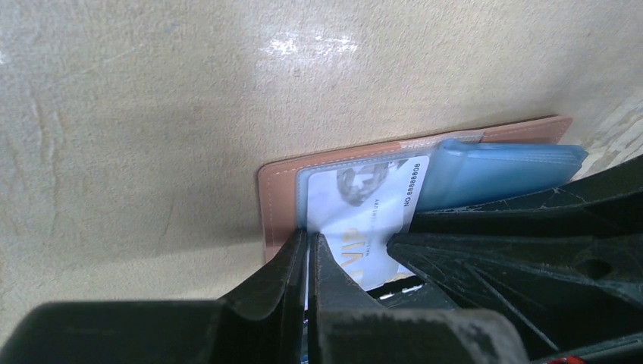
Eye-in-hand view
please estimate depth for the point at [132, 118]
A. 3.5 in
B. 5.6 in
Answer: A
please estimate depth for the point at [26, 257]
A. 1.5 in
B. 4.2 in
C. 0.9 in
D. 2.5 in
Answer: B
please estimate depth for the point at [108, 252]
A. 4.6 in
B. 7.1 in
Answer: A
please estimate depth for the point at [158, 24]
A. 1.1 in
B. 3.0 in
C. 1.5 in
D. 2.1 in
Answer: B
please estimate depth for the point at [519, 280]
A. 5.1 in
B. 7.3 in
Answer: A
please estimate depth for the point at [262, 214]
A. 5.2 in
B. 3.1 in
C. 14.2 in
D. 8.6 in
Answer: A
